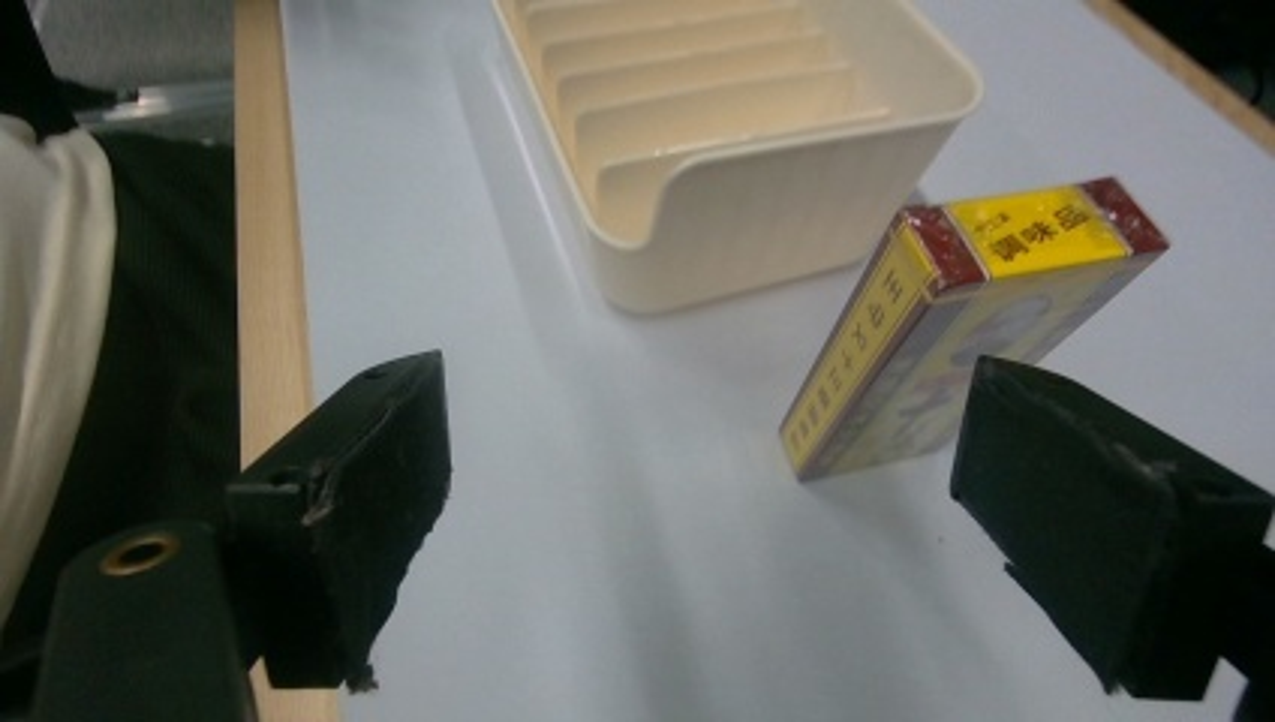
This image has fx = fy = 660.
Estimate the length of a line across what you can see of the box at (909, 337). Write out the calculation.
Real span ≈ 12.5 cm
Edges: (785, 445), (1090, 181)
Span in the image = √((1090 - 785)² + (445 - 181)²) = 403 px
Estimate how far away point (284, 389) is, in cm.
26.6
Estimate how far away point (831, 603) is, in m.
0.22
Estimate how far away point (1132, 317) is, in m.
0.29
